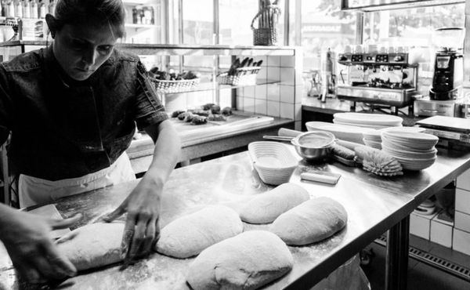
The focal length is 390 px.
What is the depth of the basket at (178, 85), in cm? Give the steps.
Opposite edges: (152, 83), (198, 83)
Actual size ≈ 34.2 cm
Size in the image = 198 - 152 = 46 px
Distance from the camera = focal length · actual size / size in the image = 390 · 34.2 / 46 = 290.0 cm
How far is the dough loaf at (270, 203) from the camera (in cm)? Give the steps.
Opposite edges: (243, 221), (301, 186)
Actual size ≈ 21.4 cm
Size in the image = √((301 - 243)² + (221 - 186)²) = 68 px
Distance from the camera = focal length · actual size / size in the image = 390 · 21.4 / 68 = 122.7 cm
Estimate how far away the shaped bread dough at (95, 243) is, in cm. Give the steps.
Opposite edges: (57, 246), (123, 231)
Actual size ≈ 16.4 cm
Size in the image = √((123 - 57)² + (246 - 231)²) = 68 px
Distance from the camera = focal length · actual size / size in the image = 390 · 16.4 / 68 = 94.1 cm
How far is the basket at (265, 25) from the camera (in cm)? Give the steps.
Opposite edges: (268, 5), (264, 45)
Actual size ≈ 34.9 cm
Size in the image = √((268 - 264)² + (45 - 5)²) = 40 px
Distance from the camera = focal length · actual size / size in the image = 390 · 34.9 / 40 = 340.3 cm
